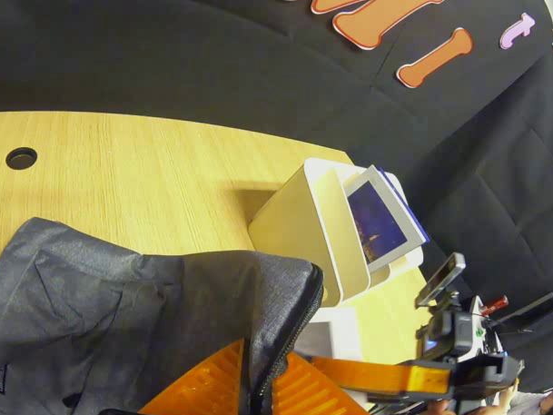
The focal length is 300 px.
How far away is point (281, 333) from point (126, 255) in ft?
1.002

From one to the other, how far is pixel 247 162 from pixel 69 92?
0.444 metres

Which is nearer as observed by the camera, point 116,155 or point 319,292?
point 319,292

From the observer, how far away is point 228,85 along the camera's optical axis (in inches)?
22.62

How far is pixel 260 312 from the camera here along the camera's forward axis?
0.131m

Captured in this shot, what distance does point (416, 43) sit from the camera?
56.5cm

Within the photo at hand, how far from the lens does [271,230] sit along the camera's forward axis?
20.00 inches

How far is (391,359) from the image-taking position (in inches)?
22.10

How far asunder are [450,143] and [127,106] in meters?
1.324

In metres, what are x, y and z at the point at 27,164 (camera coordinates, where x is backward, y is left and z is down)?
(-0.352, 0.413, -0.095)

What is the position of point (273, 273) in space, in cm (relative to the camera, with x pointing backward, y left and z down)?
(-14.9, 0.1, 4.0)

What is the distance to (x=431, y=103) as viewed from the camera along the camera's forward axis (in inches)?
34.96

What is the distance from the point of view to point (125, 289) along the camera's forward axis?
1.051 feet

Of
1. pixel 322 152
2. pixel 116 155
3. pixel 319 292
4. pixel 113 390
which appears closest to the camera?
pixel 319 292

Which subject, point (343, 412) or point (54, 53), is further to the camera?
point (54, 53)

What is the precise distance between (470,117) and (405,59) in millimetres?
723

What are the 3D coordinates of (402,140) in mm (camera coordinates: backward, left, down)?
(-1115, -531, -326)

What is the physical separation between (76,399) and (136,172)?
0.428m

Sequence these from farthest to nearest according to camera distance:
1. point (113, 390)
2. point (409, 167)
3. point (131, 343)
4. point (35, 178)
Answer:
point (409, 167)
point (35, 178)
point (131, 343)
point (113, 390)

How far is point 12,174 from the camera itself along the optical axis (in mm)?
324

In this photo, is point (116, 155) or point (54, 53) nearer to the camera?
point (54, 53)

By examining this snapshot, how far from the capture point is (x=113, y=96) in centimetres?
47.4

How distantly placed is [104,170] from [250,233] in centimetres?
30.5
